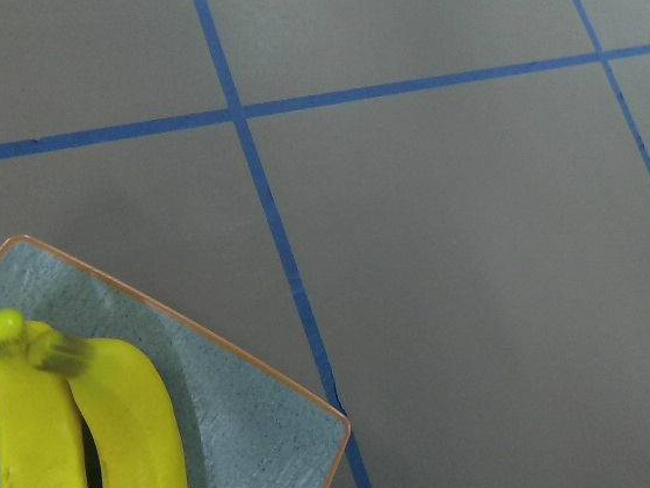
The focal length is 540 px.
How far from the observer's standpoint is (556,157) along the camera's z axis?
507 mm

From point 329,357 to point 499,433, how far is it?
0.15 metres

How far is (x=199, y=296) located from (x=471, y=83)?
1.029ft

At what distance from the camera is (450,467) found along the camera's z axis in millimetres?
390

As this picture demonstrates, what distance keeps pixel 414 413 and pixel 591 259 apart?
0.23m

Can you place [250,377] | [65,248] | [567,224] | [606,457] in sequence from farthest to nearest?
[567,224] → [606,457] → [65,248] → [250,377]

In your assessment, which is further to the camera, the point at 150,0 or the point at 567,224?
the point at 567,224

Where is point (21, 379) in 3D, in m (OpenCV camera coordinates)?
(-0.133, 0.059, 0.235)

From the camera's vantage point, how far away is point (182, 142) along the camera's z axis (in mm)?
381

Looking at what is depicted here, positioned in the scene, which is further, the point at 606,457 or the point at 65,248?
the point at 606,457

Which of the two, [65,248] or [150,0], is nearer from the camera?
[65,248]

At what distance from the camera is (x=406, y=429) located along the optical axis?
0.39 metres

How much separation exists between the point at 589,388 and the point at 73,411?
39.9 cm

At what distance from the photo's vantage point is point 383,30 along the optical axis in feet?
1.55

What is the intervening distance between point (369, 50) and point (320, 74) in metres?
0.06

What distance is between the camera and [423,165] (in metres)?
0.45

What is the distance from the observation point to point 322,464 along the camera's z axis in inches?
11.75

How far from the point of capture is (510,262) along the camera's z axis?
1.502ft

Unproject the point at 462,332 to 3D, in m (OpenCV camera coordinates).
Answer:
(0.108, 0.070, 0.423)

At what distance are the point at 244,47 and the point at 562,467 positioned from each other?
41.5cm

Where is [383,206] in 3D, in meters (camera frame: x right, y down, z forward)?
(0.046, -0.030, 0.427)

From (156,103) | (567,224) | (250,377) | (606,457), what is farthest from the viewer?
(567,224)

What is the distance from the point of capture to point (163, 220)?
1.188 feet
